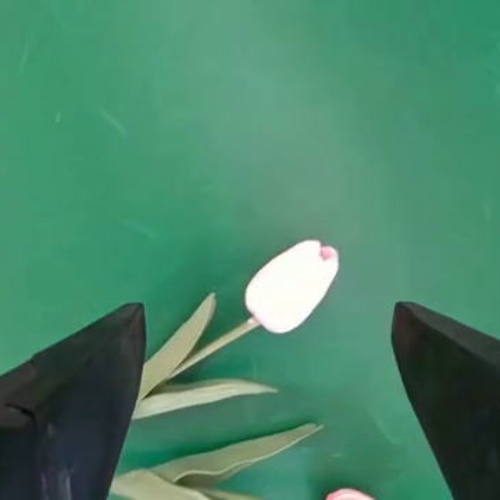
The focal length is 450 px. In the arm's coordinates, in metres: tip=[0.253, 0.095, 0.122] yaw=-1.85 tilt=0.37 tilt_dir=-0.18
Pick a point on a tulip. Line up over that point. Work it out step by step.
Tulip: at (290, 285)
Spot straight below the gripper: (257, 286)
Gap right in the image ≈ 0.016 m
Gap up in the image ≈ 0.001 m
Image right, in the arm's axes = (cos(yaw), sin(yaw)) = (cos(-1.85), sin(-1.85)) = (-0.276, -0.961)
Image up, in the arm's axes = (-sin(yaw), cos(yaw)) = (0.961, -0.276)
Move = gap right × image right + gap up × image up = 0.016 × (-0.276, -0.961) + 0.001 × (0.961, -0.276) = (-0.003, -0.016) m
Goal = tip + move = (0.253, 0.095) + (-0.003, -0.016) = (0.250, 0.079) m
Distance to move = √((-0.003)² + (-0.016)²) = 0.016 m
Already lined up (within 0.02 m)? 0.016 < 0.02, so yes
